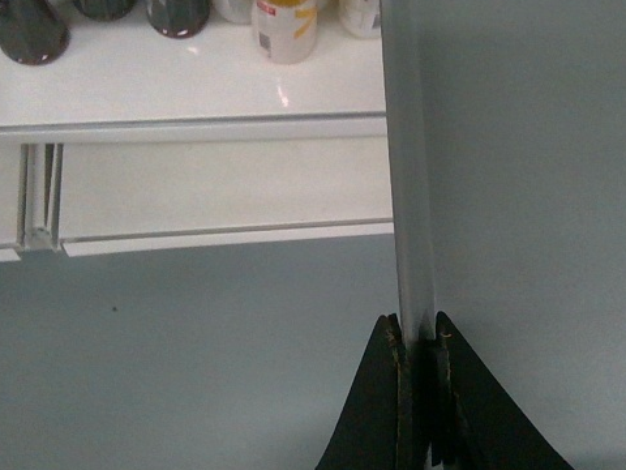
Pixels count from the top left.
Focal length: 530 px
The picture puts the point at x=509, y=256 at a depth of 4 inches.
The picture puts the point at x=530, y=78 at a depth of 5 inches.
The picture puts the point at x=463, y=119 at a depth of 4 inches.
The picture puts the point at x=408, y=299 at a depth of 4 inches.
The picture puts the point at x=296, y=93 at a depth of 22 inches.
The picture puts the point at x=554, y=58 at a depth of 5 inches.
The picture puts the point at x=385, y=323 at a depth of 4 inches.
